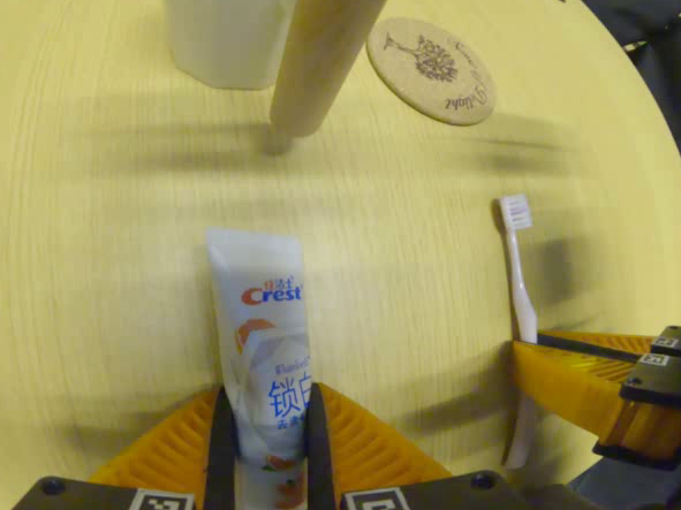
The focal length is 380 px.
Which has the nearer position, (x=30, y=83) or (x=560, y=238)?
(x=30, y=83)

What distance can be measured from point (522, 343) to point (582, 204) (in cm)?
13.7

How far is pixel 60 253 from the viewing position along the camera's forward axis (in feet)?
0.40

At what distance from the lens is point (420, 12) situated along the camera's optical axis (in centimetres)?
21.4

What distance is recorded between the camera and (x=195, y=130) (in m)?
0.15

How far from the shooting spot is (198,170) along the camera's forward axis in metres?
0.15

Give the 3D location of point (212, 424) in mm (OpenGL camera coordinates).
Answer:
(-40, -65, -105)

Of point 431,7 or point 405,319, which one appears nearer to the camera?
point 405,319

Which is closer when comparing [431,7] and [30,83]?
[30,83]

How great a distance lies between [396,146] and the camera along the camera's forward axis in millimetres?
180

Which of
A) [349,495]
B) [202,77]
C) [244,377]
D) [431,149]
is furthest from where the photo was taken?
[431,149]

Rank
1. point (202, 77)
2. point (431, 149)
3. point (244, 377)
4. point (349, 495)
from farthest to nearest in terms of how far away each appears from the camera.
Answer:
point (431, 149) → point (202, 77) → point (244, 377) → point (349, 495)

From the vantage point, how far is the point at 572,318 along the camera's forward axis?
212mm

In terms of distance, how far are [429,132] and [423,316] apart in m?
0.11

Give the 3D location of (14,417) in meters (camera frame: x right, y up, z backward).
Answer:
(-0.139, -0.087, -0.100)

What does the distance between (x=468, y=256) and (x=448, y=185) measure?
0.139ft

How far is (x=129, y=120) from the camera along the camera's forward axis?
5.51 inches

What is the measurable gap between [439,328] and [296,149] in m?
0.12

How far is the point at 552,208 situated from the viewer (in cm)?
21.8

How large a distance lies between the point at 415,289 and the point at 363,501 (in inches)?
4.63

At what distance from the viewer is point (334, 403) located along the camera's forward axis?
129mm

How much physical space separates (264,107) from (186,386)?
0.15m

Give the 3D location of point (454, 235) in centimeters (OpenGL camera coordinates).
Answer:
(5.9, 1.1, -18.3)
